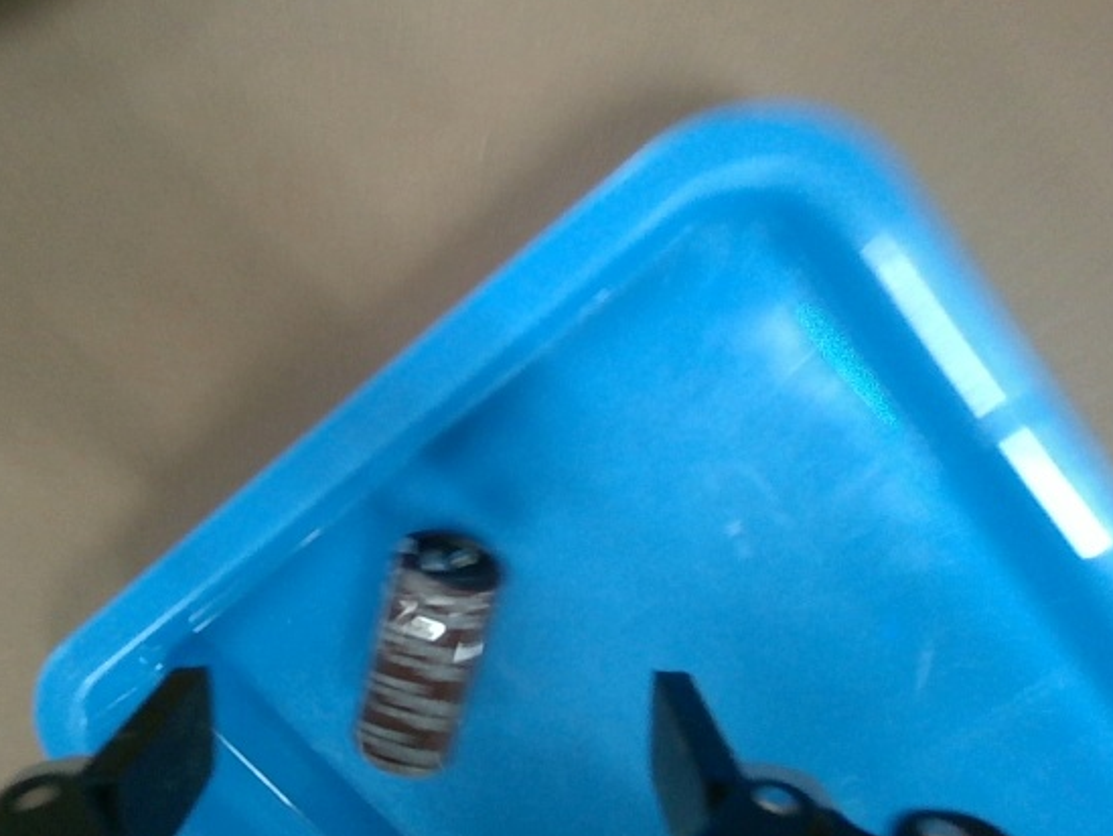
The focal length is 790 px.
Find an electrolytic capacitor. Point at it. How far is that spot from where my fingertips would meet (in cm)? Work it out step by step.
Where the fingertips would meet: pixel (431, 717), depth ≈ 16.4 cm
Electrolytic capacitor: pixel (428, 652), depth ≈ 20.4 cm
Ahead = object depth − fingertip depth = 20.4 − 16.4 = 4.0 cm
Right of the fingertips ≈ -0.3 cm
Down from the fingertips ≈ -0.2 cm
Distance = √(ahead² + right² + down²) = √(4.0² + (-0.3)² + (-0.2)²) = 4.0 cm
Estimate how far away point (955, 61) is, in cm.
17.4
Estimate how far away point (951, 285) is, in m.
0.16
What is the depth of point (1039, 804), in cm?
22.6
